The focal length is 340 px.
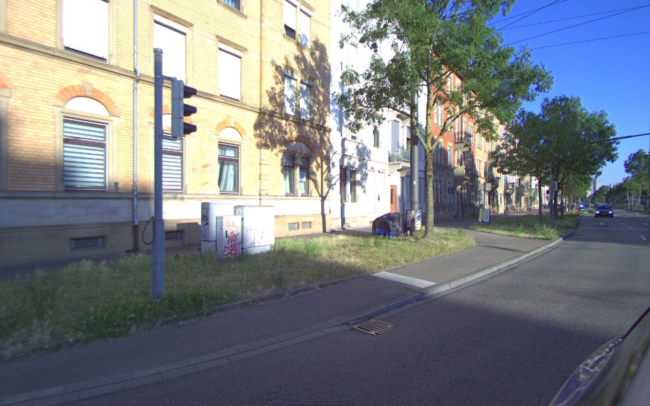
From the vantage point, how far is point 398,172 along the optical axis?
24467 millimetres

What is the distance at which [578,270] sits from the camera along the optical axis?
787 centimetres

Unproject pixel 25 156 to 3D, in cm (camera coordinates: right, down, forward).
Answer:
(-710, -99, 809)

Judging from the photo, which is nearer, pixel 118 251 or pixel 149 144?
pixel 118 251

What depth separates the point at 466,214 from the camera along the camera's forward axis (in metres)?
36.8

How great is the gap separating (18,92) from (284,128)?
8875mm

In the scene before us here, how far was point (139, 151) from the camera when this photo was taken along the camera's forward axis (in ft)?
33.3

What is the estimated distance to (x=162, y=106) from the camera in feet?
15.7

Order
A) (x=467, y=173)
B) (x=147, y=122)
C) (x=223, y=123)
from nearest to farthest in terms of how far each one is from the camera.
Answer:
1. (x=147, y=122)
2. (x=223, y=123)
3. (x=467, y=173)

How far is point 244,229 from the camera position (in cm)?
912

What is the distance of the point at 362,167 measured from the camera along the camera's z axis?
66.8ft

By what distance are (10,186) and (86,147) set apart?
1.99 m

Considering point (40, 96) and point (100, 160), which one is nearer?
point (40, 96)

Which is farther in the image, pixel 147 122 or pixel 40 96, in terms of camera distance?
pixel 147 122

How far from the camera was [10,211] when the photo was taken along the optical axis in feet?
25.8

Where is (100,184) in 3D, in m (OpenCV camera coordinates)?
(-6.32, -0.41, 9.63)

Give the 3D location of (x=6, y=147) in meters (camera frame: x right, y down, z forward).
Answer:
(-7.31, -1.16, 7.84)

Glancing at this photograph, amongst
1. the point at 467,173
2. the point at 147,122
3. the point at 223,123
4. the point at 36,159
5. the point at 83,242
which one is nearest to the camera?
the point at 36,159

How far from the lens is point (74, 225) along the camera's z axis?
29.0 feet

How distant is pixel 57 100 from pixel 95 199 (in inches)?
101

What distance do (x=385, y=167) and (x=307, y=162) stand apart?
694 centimetres

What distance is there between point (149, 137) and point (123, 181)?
1.50 metres

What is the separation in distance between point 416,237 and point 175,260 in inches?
318
